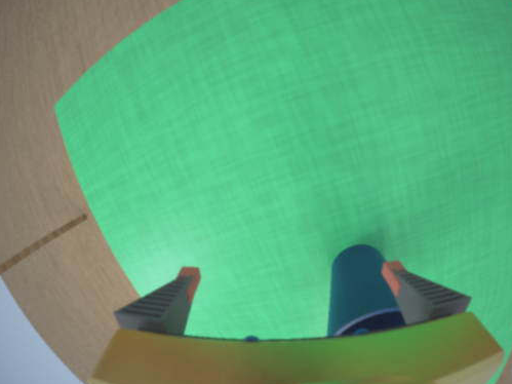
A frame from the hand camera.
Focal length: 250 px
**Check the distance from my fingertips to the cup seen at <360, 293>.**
7.0 centimeters

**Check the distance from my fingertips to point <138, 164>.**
20.5 centimeters

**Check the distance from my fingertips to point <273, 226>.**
12.0 centimeters

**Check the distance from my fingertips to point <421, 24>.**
23.6 centimeters

